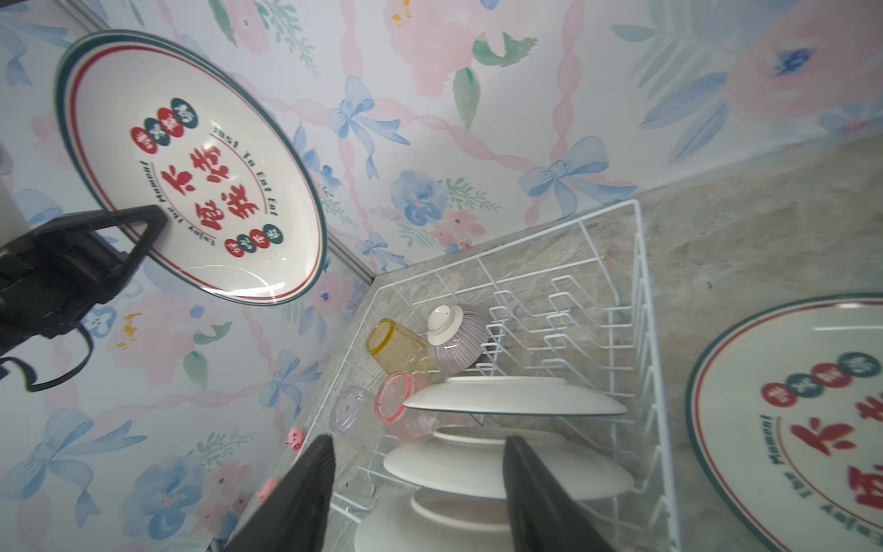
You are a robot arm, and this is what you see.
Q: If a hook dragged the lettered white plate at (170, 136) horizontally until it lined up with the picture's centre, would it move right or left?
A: right
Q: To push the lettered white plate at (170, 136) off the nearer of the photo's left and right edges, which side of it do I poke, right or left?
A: right
